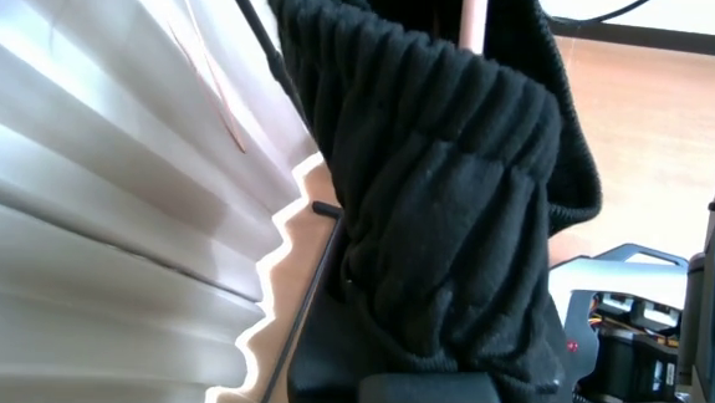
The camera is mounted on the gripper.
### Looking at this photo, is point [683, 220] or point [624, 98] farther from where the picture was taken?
point [624, 98]

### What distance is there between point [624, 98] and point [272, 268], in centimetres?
134.5

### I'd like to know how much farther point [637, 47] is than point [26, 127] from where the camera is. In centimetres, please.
84.6

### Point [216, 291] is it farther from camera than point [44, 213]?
yes

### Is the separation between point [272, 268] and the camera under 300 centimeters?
yes

